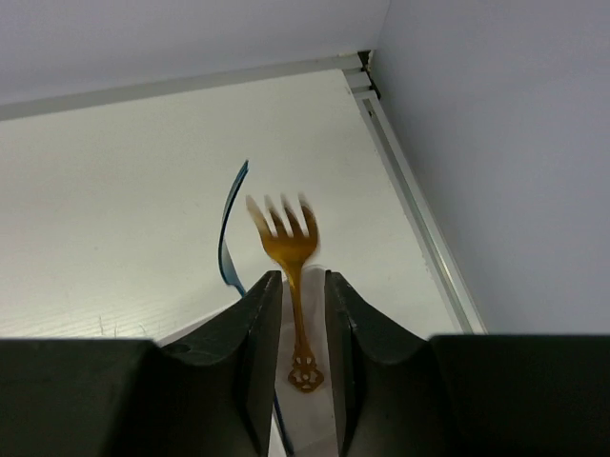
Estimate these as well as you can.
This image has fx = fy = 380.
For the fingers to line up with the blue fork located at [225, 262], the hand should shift 6.6 cm left.
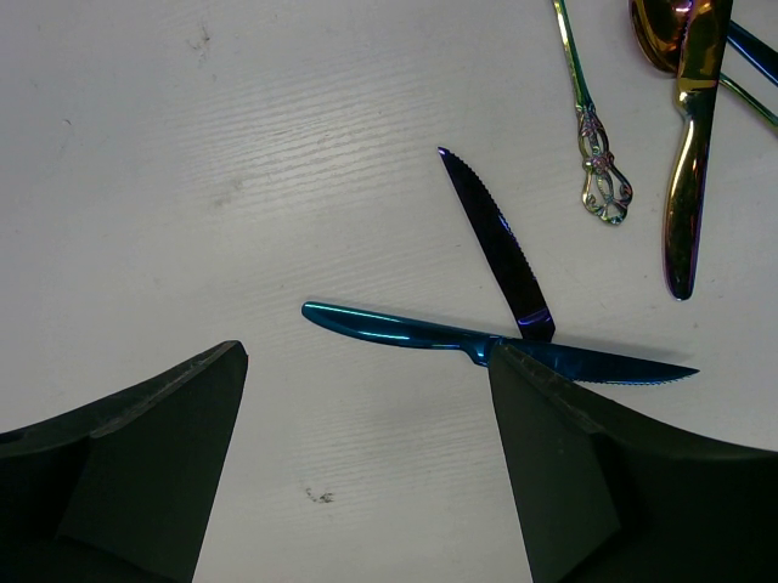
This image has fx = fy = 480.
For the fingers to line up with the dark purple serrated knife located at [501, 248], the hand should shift 6.9 cm right.
